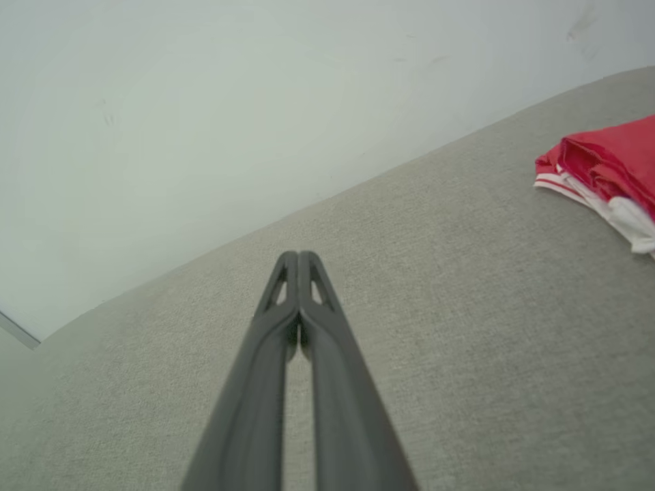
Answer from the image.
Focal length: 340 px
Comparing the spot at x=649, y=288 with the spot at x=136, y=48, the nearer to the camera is the spot at x=649, y=288.
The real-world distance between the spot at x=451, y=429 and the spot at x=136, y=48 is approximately 26.0 in.
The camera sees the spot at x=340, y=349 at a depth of 2.7 in.
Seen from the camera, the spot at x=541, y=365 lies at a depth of 7.1 in.
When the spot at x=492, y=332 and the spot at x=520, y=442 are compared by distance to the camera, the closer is the spot at x=520, y=442.
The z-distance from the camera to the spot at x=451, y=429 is 6.9 in.
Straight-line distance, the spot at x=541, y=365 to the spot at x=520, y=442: 1.6 in.
